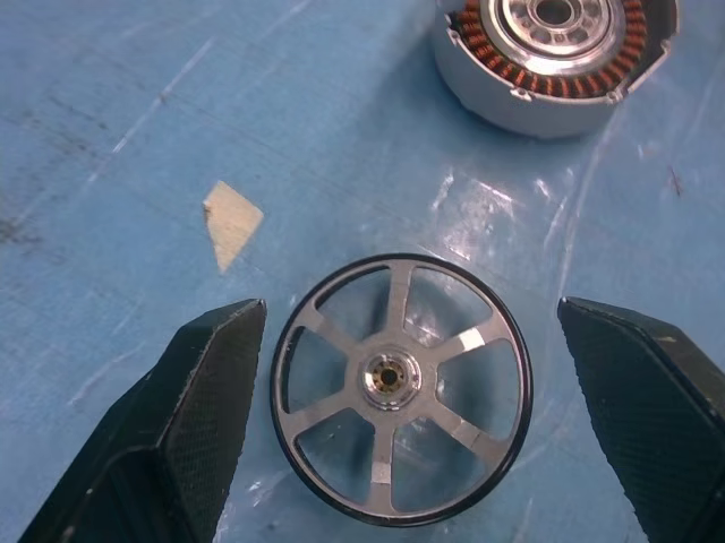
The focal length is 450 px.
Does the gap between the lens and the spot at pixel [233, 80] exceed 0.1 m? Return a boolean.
True

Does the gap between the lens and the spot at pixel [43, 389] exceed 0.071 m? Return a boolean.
True

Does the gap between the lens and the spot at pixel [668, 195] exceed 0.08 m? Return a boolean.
True

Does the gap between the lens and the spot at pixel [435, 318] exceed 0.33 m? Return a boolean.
False

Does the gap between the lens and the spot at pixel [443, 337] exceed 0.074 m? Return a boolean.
True

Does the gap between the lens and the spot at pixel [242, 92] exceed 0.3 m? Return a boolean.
False

